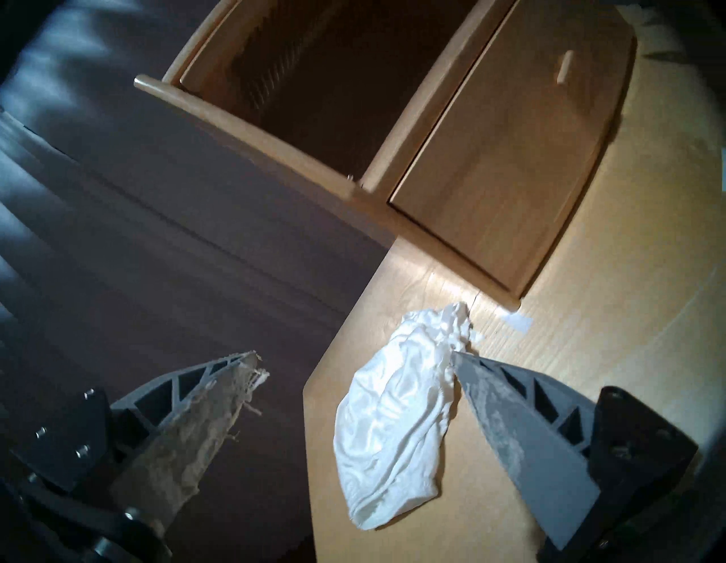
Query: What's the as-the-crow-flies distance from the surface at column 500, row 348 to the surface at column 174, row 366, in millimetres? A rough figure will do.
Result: 1230 mm
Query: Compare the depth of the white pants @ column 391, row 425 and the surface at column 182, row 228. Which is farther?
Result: The surface at column 182, row 228
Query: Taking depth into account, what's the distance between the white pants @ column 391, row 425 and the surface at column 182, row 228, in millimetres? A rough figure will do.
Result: 1034 mm
